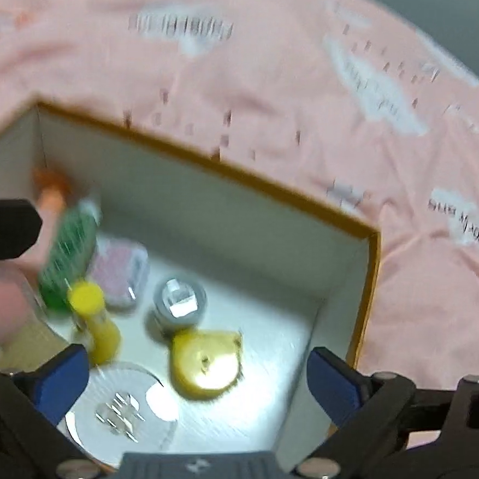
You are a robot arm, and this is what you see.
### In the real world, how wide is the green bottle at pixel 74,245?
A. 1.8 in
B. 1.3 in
B.

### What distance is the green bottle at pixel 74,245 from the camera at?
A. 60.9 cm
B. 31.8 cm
B.

